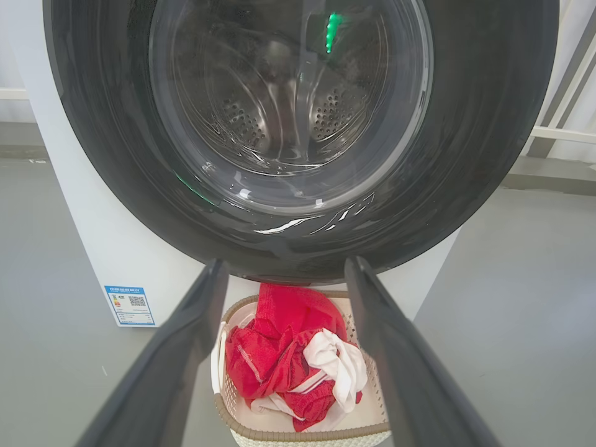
- What distance separates the point at (567, 356) from the camera? Answer in a sentence.
- Measured from the camera, the point at (567, 356) is 26.4 inches away.
- How far is the point at (567, 305) from the point at (564, 171)? Answer in a sentence.
- The estimated distance from the point at (564, 171) to the point at (567, 305) is 39.2 inches.
- How long would a straight line from the point at (7, 360) to the point at (136, 315) be? Answer in a sentence.
- The distance separating the point at (7, 360) and the point at (136, 315) is roughly 10.4 inches.
- Compared with the point at (564, 171), is the point at (136, 315) farther from the camera?
- No
- distance camera the point at (44, 97)
Answer in a sentence.
- In camera coordinates, the point at (44, 97) has a depth of 13.7 inches.
- Distance from the point at (197, 222) to the point at (567, 356)? Answer in a sentence.
- A string stretched from the point at (567, 356) to the point at (197, 222) would measure 33.7 inches.
